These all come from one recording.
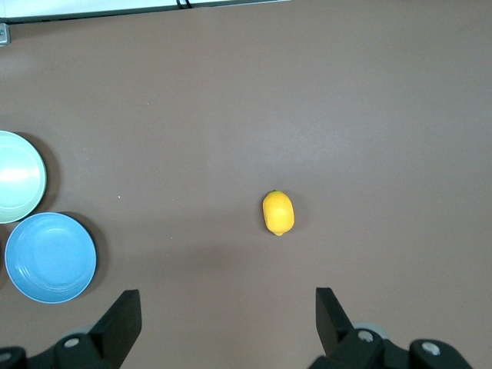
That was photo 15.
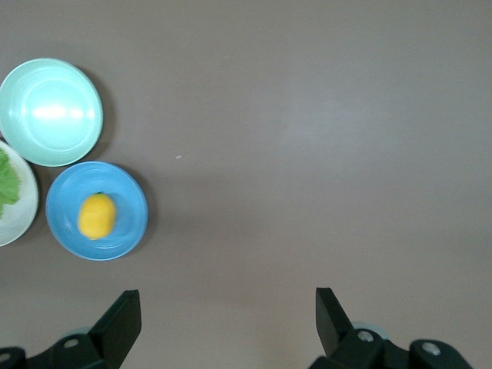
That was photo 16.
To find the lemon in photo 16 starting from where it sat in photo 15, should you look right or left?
left
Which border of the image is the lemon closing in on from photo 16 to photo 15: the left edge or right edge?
right edge
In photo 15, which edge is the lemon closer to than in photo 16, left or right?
right
